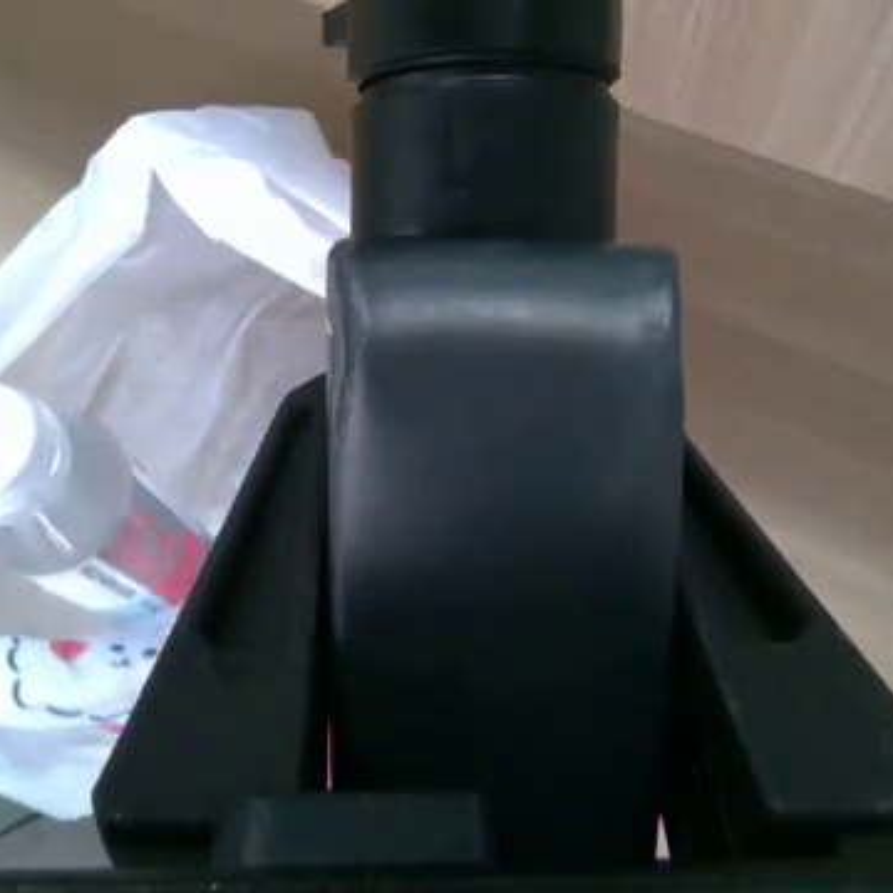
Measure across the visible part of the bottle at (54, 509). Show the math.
Physical span ~ 5.4 cm
Endpoints: (25, 574), (94, 423)
Apparent span = sqrt((94 - 25)**2 + (574 - 423)**2) = 166 px
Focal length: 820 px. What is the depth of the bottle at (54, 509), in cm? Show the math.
Depth = focal length * physical span / apparent span = 820 * 5.4 / 166 = 26.7 cm
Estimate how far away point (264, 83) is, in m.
0.58
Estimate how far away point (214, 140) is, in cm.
39.7
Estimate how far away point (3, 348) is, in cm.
42.7
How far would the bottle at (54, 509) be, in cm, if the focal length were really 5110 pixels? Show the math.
Depth = focal length * physical span / apparent span = 5110 * 5.4 / 166 = 166.2 cm
